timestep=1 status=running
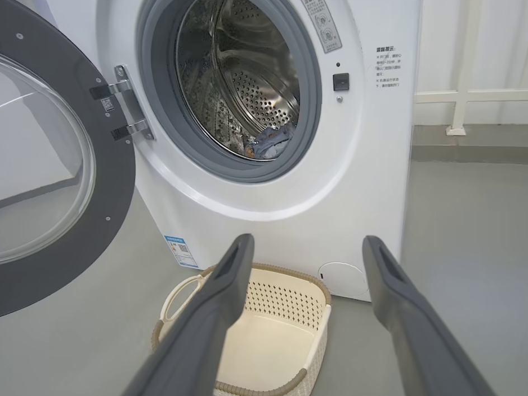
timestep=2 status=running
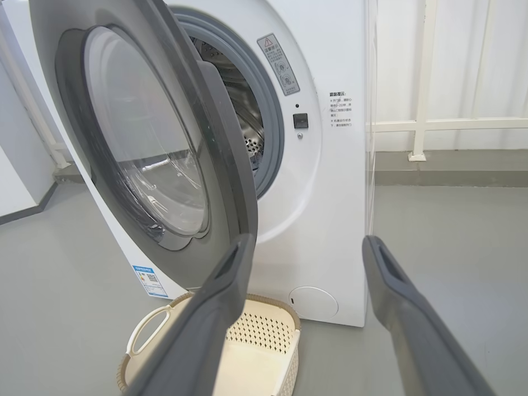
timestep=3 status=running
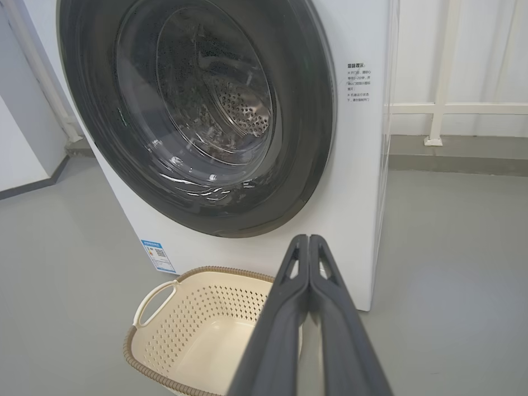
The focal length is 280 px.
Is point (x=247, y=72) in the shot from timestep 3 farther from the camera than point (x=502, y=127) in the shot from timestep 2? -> No
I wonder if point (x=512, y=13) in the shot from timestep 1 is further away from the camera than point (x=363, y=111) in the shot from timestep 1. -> Yes
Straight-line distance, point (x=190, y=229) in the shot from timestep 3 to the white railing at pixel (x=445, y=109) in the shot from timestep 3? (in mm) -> 1027 millimeters
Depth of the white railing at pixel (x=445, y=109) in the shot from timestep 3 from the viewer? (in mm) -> 986 millimeters
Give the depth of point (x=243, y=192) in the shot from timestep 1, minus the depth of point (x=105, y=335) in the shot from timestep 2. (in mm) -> -152 millimeters
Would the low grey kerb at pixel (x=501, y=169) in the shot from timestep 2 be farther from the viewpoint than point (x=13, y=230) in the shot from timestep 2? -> No
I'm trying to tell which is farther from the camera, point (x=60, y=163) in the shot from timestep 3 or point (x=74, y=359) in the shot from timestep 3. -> Point (x=60, y=163) in the shot from timestep 3
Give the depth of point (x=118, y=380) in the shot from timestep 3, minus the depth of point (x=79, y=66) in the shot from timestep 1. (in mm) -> 98 millimeters
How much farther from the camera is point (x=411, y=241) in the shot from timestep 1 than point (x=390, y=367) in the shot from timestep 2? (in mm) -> 203 millimeters
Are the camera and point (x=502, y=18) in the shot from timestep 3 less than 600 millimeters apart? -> No
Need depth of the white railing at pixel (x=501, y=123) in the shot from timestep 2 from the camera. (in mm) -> 966 millimeters
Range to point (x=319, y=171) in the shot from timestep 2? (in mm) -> 415 millimeters
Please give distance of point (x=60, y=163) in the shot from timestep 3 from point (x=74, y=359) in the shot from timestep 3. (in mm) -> 1385 millimeters
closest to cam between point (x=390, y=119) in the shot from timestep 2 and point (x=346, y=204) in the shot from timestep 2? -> Point (x=346, y=204) in the shot from timestep 2
